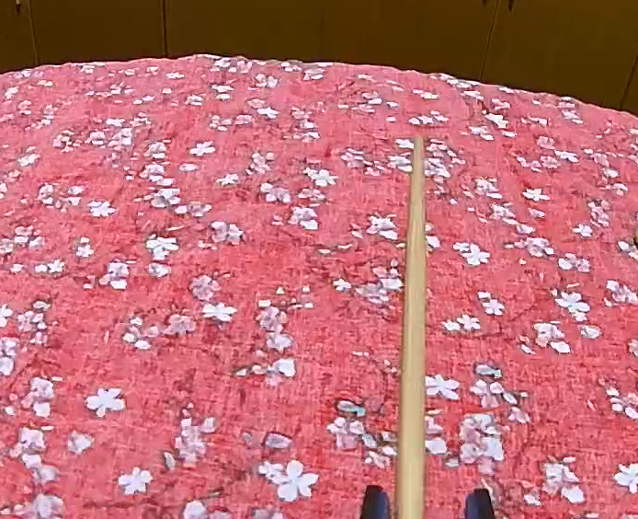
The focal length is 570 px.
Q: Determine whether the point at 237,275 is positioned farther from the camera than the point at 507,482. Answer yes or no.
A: Yes
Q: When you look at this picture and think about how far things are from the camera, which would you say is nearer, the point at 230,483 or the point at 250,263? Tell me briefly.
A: The point at 230,483, by the look of it.
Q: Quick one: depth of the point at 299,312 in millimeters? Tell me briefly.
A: Close to 170 mm.
